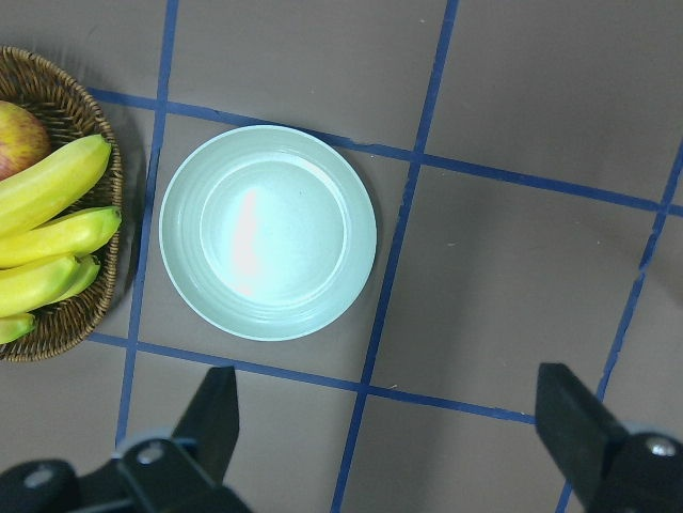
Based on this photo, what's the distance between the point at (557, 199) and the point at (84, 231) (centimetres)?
Around 41.9 cm.
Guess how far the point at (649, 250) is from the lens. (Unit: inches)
Around 18.8 in.
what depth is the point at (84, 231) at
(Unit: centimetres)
Around 41.2 cm.
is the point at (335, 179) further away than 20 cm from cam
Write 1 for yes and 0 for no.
1
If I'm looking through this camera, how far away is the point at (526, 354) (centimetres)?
Around 49.9 cm.
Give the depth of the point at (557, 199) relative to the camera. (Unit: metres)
Around 0.468 m.
